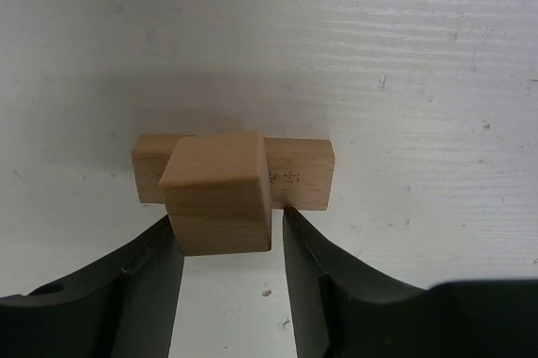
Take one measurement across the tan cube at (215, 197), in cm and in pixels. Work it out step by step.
True size ≈ 3.9 cm
Opposite edges: (210, 136), (220, 253)
Size in pixels = √((220 − 210)² + (253 − 136)²) = 117 px
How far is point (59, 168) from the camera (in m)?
0.159
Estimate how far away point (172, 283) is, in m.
0.124
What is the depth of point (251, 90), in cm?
13.6
